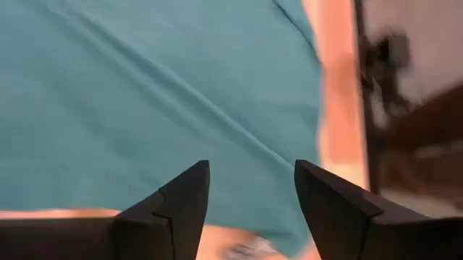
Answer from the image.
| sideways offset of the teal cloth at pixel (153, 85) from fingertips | left 91 mm |
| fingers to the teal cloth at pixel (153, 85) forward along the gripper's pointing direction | 139 mm |
